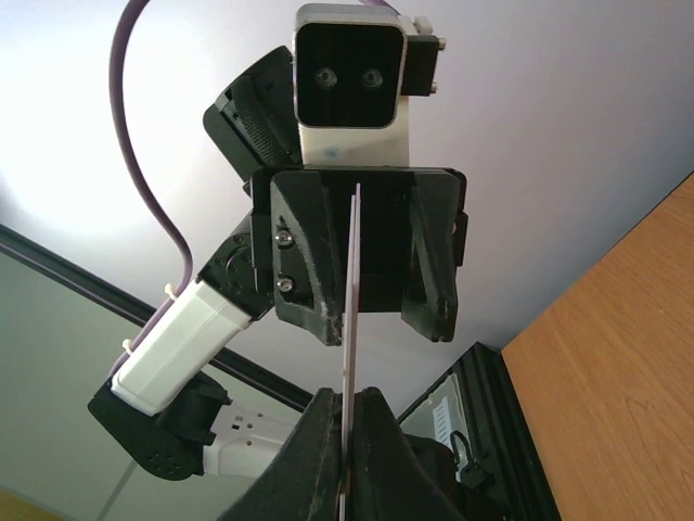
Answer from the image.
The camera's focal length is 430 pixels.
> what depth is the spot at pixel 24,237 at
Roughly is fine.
roughly 0.73 meters
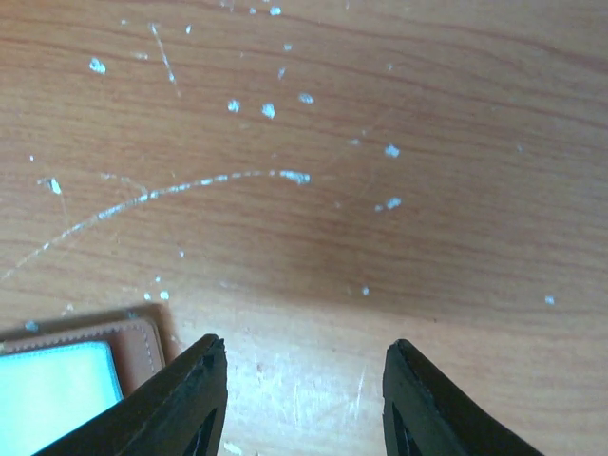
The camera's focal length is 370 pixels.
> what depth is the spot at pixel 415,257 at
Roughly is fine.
roughly 0.13 meters
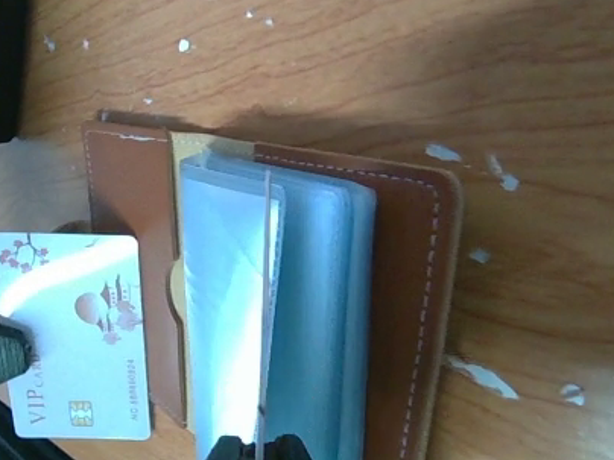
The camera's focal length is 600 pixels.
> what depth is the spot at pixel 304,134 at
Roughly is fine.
roughly 0.15 meters
